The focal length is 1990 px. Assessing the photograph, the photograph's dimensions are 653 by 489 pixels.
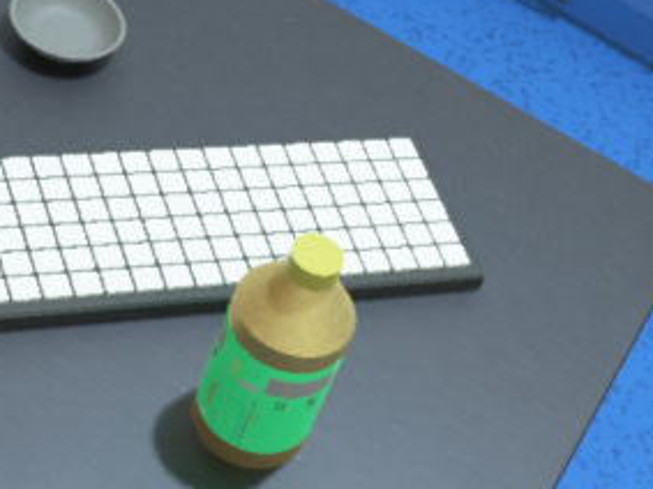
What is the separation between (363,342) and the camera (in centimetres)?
123.2

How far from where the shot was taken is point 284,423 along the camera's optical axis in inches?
43.90

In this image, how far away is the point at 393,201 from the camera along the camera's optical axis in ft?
4.271

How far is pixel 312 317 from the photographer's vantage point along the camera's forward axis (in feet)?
3.506

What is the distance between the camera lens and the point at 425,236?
1.287m

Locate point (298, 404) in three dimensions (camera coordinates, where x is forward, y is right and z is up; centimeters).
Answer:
(110.6, -1.5, -8.9)

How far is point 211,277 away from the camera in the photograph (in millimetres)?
1210

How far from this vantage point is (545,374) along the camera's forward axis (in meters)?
1.257

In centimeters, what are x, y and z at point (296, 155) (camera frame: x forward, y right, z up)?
(130.4, -2.0, 5.8)

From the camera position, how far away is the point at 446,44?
2.950m

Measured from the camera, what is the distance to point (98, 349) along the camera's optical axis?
1.170m

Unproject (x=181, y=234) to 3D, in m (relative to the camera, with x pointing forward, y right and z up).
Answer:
(1.227, -0.089, 0.006)
